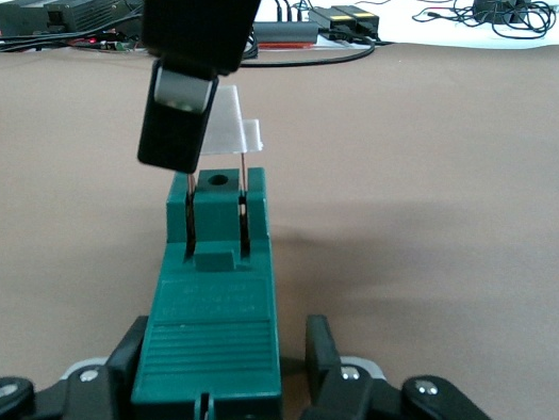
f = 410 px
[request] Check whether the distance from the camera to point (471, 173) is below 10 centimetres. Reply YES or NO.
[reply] NO
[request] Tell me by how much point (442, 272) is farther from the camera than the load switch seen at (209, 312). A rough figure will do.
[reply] 6 centimetres
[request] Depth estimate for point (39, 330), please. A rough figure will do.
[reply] 17 centimetres
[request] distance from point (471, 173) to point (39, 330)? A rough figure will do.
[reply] 27 centimetres
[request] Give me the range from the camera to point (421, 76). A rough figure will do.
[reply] 47 centimetres
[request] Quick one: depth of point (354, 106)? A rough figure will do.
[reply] 39 centimetres
